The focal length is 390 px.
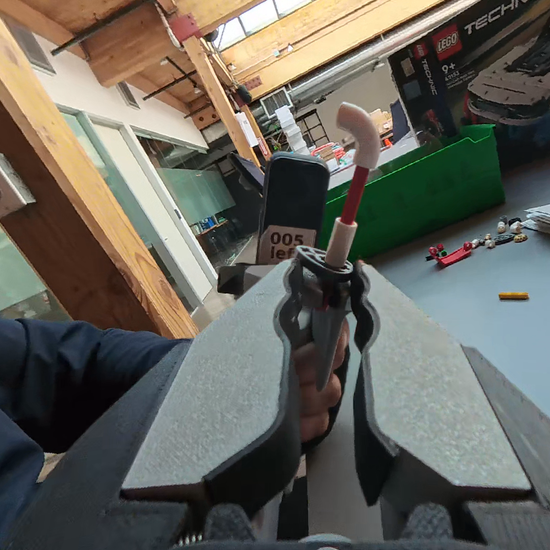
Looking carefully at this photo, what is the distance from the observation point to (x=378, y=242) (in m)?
0.574

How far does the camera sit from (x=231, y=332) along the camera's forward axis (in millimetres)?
99

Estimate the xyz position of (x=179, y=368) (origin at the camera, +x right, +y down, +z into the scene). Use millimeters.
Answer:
(-20, 22, 89)

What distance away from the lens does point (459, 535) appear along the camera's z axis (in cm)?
5.6

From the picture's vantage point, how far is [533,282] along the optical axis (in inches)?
11.68

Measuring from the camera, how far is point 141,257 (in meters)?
1.030

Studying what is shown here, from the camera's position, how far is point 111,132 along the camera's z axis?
4911 mm

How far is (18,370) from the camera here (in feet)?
1.248

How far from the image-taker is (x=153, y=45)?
4877 millimetres

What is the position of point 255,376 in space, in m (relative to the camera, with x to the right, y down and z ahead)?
(-0.003, 0.023, 0.085)

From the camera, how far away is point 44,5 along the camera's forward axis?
4.267m
